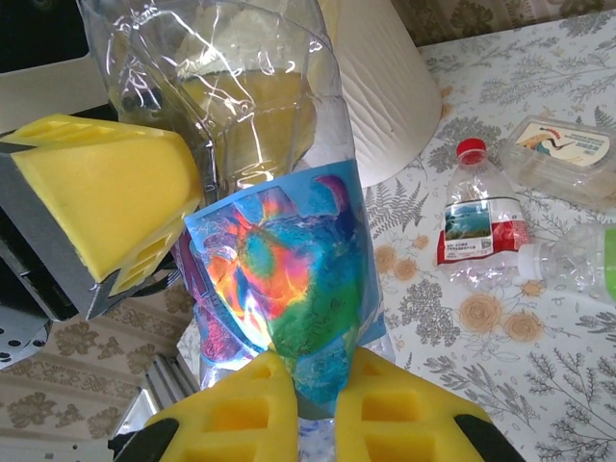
the spot at x=129, y=430 distance from the spot at x=598, y=42 (cm) = 95
estimated depth of the spot at x=12, y=178 (cm) = 9
depth at the spot at x=70, y=395 (cm) = 69
the spot at x=129, y=430 observed depth (cm) = 71
